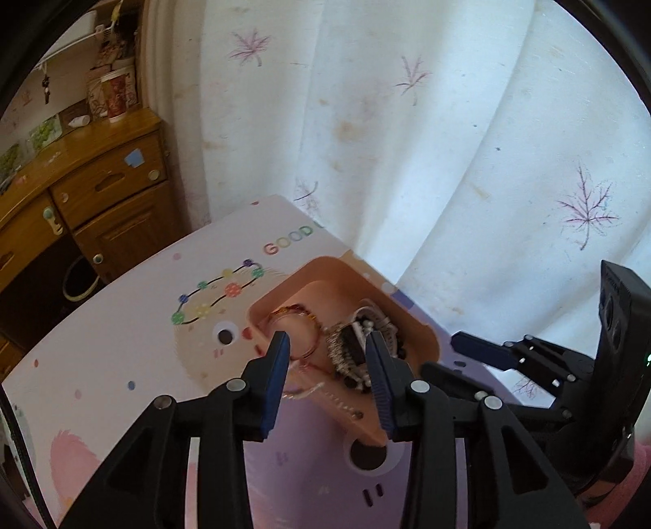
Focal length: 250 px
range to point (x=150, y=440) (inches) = 2
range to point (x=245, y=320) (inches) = 11
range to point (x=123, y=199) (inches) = 19
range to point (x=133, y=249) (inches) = 24
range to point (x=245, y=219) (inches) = 14
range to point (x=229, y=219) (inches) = 14
